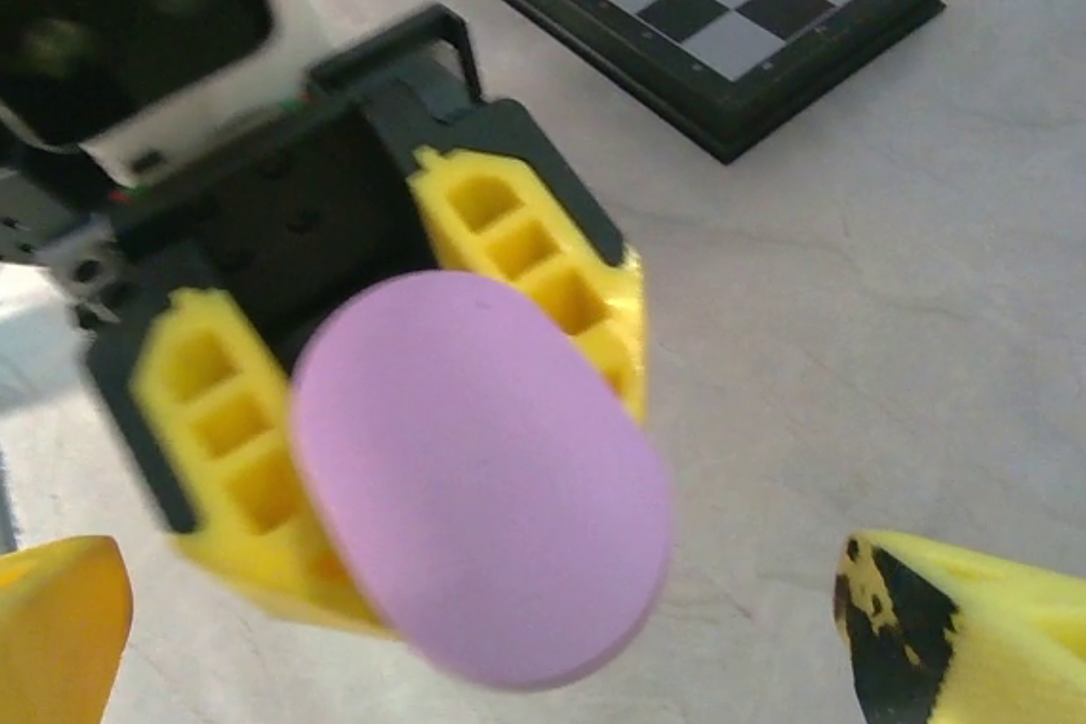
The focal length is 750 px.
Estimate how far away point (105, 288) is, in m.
0.14
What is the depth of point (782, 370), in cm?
35.5
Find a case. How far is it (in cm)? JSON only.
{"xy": [477, 481], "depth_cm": 9.7}
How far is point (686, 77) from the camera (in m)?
0.41
